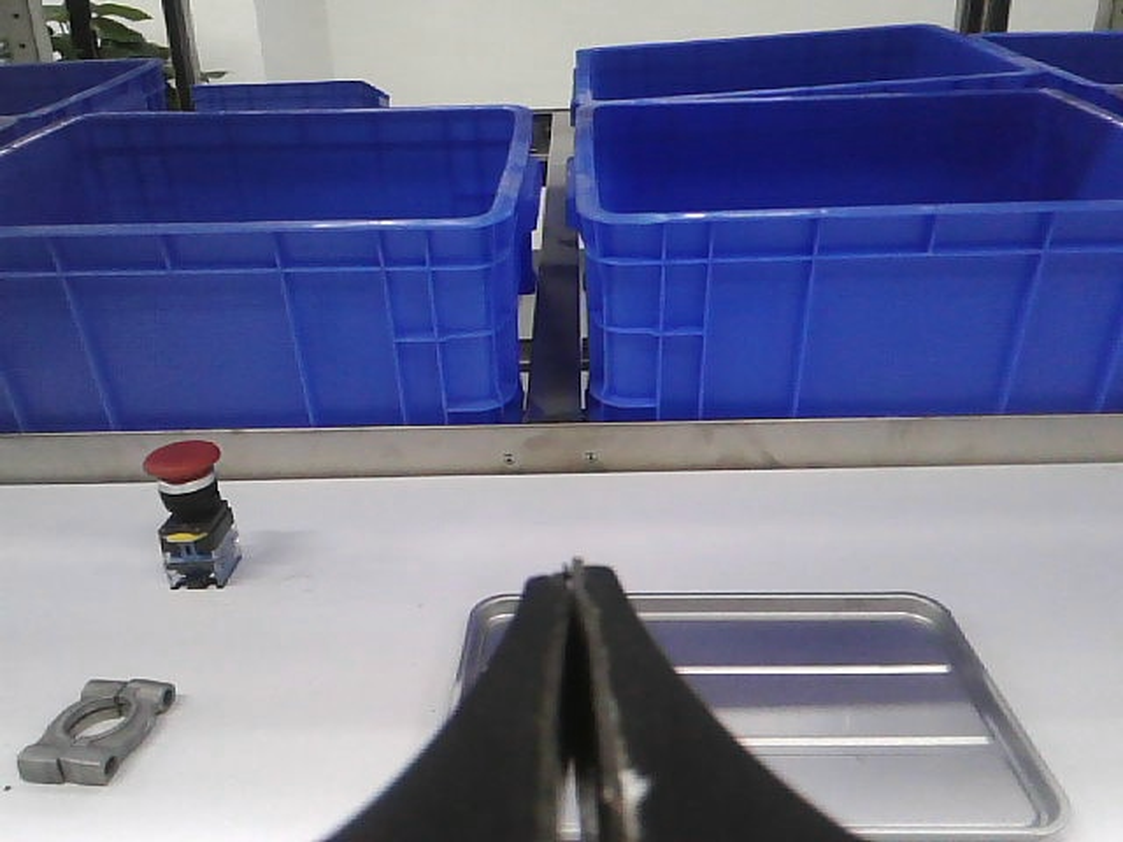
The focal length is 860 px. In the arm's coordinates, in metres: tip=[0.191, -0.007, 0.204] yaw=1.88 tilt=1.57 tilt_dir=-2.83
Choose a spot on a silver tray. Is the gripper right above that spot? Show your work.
Silver tray: pixel (860, 693)
Spot straight below the gripper: below the picture
Offset right in the picture ≈ 0.117 m
Offset up in the picture ≈ 0.217 m
Picture right, in the arm's axes = (cos(yaw), sin(yaw)) = (cos(1.88), sin(1.88)) = (-0.304, 0.953)
Picture up, in the arm's axes = (-sin(yaw), cos(yaw)) = (-0.953, -0.304)
Move = offset right · picture right + offset up · picture up = 0.117 · (-0.304, 0.953) + 0.217 · (-0.953, -0.304) = (-0.242, 0.046) m
Target = tip + move = (0.191, -0.007) + (-0.242, 0.046) = (-0.051, 0.039) m
Length of the move = √((-0.242)² + 0.046²) = 0.246 m
Lined up (within 0.02 m)? 0.246 ≥ 0.02, so no
